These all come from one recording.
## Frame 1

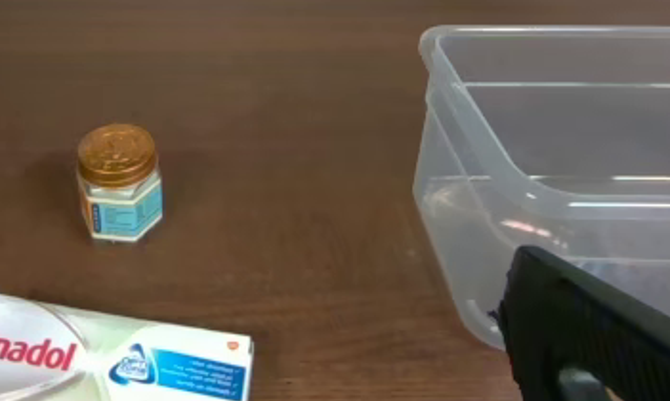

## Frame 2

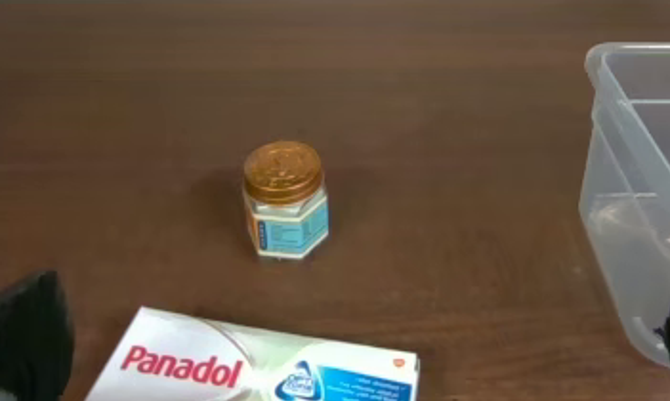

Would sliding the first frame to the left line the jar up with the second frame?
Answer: no
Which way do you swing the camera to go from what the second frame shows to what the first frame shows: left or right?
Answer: right
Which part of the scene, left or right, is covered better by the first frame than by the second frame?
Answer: right
